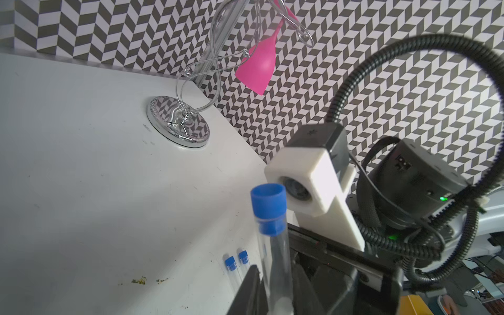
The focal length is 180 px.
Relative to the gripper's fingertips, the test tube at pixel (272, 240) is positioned 0cm to the right, 3cm up and 1cm back.
